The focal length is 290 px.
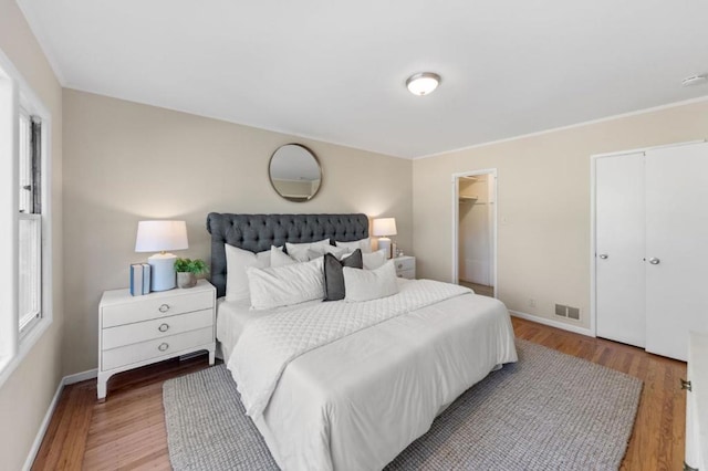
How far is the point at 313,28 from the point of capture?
165 centimetres

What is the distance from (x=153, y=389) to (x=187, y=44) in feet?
8.33

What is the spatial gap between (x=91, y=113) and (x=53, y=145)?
0.52 meters

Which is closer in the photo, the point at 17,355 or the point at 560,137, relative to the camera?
the point at 17,355

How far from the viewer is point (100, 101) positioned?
245 centimetres

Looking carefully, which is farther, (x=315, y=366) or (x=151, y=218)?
(x=151, y=218)

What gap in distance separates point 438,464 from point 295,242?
8.04ft

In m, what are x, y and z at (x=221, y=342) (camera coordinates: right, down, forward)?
(-1.15, 0.93, 2.52)

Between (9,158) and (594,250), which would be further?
(594,250)

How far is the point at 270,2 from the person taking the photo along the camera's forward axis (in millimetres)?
1456

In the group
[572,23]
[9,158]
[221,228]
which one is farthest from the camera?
[221,228]

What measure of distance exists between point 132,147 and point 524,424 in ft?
12.4

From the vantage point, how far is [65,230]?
231 cm

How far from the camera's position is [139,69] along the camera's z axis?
209 centimetres

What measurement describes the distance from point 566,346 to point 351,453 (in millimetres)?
2843

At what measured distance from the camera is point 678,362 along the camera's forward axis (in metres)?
2.70

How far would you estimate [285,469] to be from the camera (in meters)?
1.39

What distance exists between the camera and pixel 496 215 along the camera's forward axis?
406 cm

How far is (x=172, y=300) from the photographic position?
7.77ft

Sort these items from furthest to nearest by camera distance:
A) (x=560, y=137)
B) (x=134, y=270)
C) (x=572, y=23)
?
1. (x=560, y=137)
2. (x=134, y=270)
3. (x=572, y=23)

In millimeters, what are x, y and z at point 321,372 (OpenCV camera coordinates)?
(-161, 673, 1421)

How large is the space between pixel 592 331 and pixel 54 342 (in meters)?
5.01

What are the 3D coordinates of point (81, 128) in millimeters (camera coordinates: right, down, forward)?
(-2242, -878, 2371)
